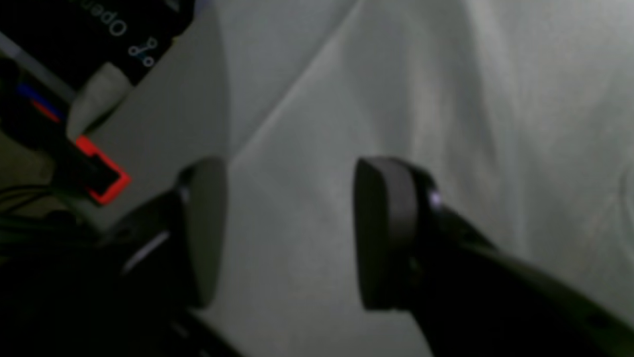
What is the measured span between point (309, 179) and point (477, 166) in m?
0.124

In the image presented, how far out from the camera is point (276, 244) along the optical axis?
0.259m

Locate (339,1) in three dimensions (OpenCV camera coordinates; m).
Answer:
(0.018, -0.146, 0.311)

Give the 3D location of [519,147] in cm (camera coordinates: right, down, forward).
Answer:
(14.9, -2.2, 27.7)

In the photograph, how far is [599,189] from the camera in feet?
0.876

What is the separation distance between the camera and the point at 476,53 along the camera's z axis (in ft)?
0.977

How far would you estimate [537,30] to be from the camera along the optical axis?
30.3 cm

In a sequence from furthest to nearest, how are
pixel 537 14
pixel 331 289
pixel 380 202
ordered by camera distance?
pixel 537 14
pixel 331 289
pixel 380 202

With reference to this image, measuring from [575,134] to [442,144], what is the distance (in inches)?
3.83

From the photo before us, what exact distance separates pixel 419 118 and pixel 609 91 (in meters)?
0.145

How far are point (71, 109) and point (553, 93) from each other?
37.7cm

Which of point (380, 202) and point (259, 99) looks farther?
point (259, 99)

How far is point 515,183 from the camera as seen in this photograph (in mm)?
269

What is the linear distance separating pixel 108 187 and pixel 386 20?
256 mm

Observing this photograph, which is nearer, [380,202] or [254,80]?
[380,202]

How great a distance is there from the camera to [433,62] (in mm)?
296

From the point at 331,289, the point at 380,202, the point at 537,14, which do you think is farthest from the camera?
the point at 537,14

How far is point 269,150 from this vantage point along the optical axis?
27.8cm

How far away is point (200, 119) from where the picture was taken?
284mm

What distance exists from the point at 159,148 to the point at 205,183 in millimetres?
203

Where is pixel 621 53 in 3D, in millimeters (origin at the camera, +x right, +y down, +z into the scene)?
(235, -96, 297)

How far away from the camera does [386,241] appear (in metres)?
0.087
